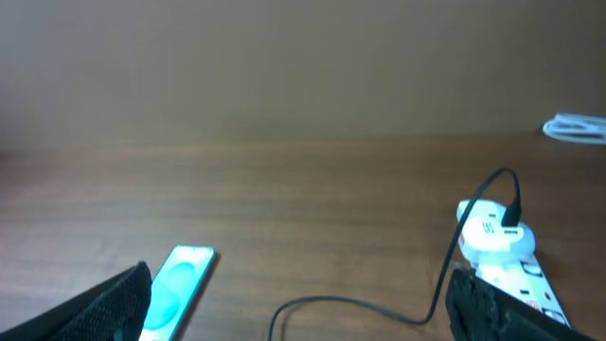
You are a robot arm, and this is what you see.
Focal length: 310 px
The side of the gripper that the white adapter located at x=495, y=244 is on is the right.
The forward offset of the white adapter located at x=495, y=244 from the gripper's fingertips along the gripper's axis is 191 millimeters.
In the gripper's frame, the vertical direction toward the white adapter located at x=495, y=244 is down.
